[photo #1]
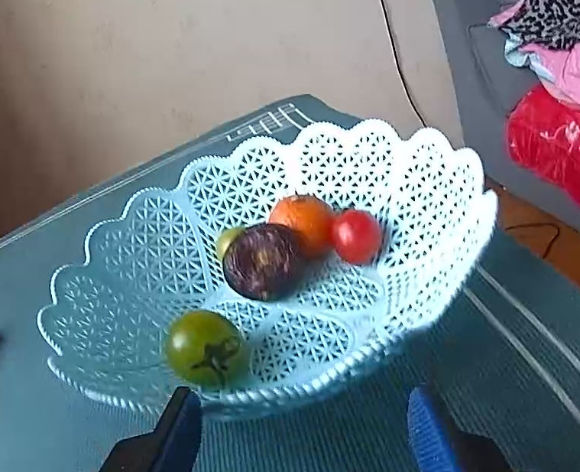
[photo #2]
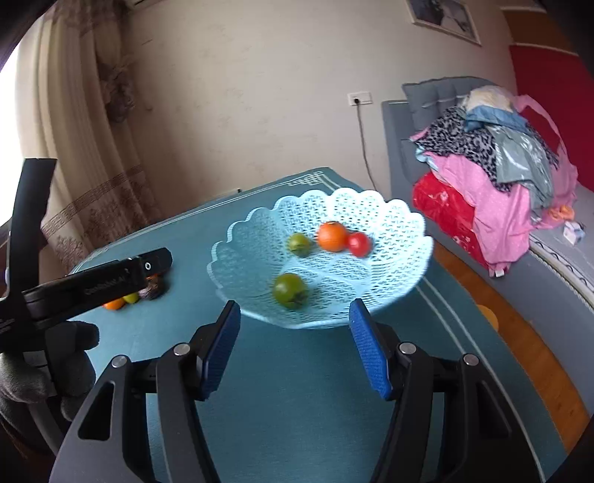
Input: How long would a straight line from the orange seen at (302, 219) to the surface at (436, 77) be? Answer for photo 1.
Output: 1.585 metres
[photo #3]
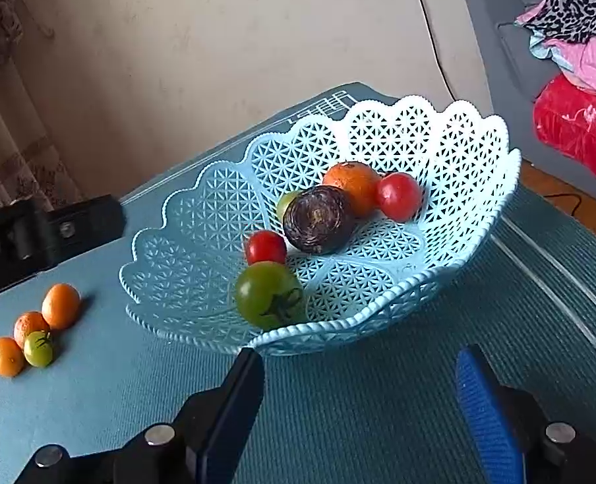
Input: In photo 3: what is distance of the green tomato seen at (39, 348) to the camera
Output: 0.282 metres
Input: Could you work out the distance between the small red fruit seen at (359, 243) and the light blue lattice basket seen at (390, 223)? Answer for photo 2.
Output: 0.046 metres
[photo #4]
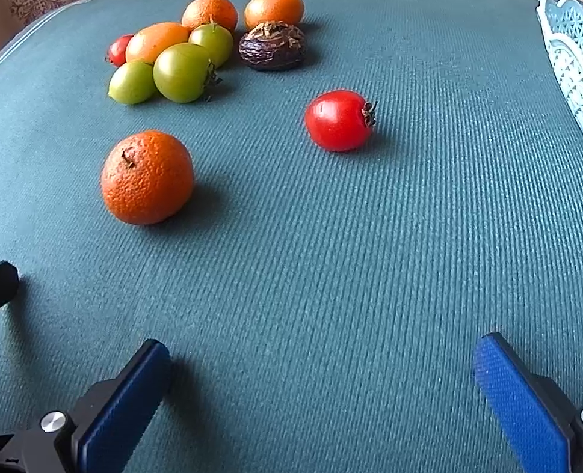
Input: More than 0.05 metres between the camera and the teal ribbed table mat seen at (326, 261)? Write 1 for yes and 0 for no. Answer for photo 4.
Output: 1
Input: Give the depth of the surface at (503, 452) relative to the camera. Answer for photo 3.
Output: 0.069 metres
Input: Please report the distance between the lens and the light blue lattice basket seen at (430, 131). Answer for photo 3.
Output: 0.244 metres
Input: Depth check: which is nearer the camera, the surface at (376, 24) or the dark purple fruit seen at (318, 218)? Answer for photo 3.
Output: the dark purple fruit seen at (318, 218)
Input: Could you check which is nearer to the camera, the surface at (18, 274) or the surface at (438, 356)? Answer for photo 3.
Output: the surface at (18, 274)
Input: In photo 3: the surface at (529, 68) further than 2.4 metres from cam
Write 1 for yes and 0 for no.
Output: 0
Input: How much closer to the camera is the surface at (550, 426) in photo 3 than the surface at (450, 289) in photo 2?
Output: 0.123 metres
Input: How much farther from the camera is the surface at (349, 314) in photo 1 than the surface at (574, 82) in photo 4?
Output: 0.115 metres
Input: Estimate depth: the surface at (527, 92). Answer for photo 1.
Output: 1.337 metres
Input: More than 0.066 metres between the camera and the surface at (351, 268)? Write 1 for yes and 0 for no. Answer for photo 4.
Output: 1
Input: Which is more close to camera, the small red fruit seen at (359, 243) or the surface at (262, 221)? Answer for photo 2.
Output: the small red fruit seen at (359, 243)
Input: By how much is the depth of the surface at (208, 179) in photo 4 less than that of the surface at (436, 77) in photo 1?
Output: 1.471 metres
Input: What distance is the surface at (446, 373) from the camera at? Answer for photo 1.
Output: 0.178 metres
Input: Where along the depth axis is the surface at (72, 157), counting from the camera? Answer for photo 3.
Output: 1.391 metres
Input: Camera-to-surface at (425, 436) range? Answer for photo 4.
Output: 0.088 metres
